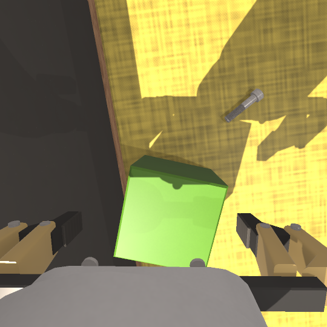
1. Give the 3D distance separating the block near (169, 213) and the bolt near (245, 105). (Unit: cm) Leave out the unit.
10.2
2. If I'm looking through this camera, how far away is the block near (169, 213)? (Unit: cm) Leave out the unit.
11.4
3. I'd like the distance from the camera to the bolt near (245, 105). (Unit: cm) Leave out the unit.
15.0
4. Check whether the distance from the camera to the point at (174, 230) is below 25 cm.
Yes.
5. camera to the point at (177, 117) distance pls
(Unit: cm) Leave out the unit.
16.2
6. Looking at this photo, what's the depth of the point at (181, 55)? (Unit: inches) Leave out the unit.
6.1
